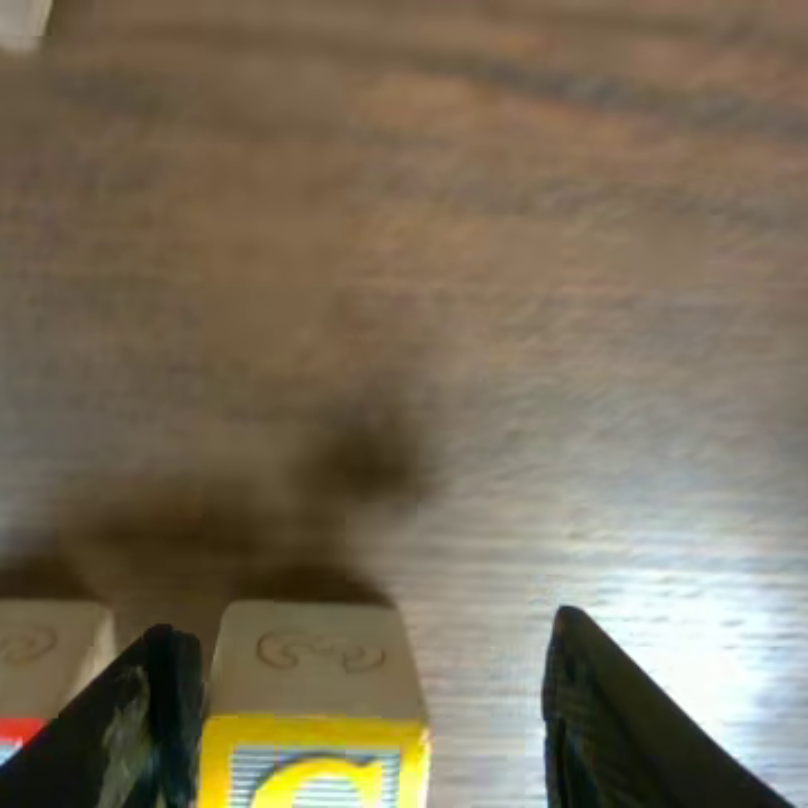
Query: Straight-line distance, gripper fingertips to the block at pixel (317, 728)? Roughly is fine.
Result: roughly 1cm
